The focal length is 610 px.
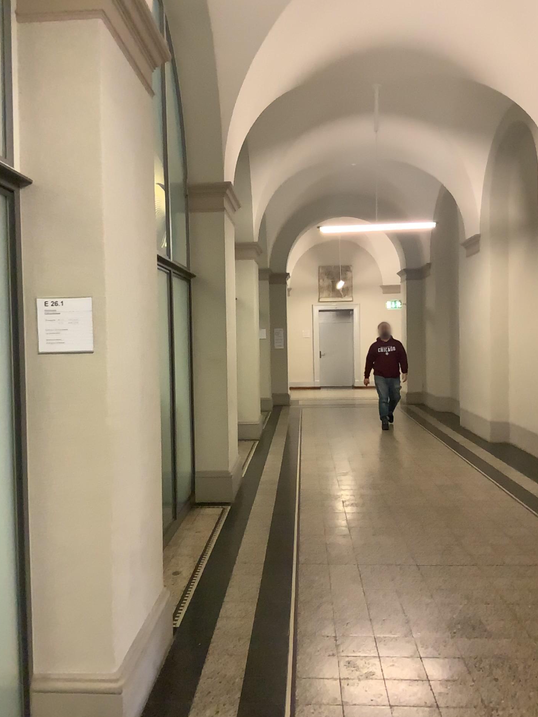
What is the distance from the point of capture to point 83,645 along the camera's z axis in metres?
2.35

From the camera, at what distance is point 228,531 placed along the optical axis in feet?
15.9

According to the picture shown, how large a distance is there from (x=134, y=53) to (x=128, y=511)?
203 cm

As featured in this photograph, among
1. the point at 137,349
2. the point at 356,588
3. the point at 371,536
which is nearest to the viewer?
the point at 137,349

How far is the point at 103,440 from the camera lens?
7.55ft

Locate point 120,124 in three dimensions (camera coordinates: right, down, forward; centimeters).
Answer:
(-63, -100, 257)

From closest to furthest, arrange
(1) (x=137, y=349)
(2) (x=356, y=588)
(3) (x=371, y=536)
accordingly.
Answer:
(1) (x=137, y=349)
(2) (x=356, y=588)
(3) (x=371, y=536)

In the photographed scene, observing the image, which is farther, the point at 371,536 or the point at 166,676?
the point at 371,536

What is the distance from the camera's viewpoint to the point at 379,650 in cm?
300

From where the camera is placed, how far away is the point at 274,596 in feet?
11.9

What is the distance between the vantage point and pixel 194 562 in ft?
13.6

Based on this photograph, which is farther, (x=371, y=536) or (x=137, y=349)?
(x=371, y=536)

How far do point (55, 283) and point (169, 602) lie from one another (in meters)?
2.05

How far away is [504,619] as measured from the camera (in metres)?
3.32

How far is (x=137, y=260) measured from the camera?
9.18 feet

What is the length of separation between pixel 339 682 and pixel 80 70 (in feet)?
9.15

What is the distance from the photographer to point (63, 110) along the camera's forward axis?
227 cm

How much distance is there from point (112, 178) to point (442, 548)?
346cm

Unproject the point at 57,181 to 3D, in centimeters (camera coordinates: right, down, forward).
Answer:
(-80, -67, 229)

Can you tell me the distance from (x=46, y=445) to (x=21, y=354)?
36 centimetres

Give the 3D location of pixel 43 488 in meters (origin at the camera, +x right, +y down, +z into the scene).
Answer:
(-0.87, 0.50, 2.33)

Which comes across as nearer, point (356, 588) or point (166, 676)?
point (166, 676)

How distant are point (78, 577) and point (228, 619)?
128 cm
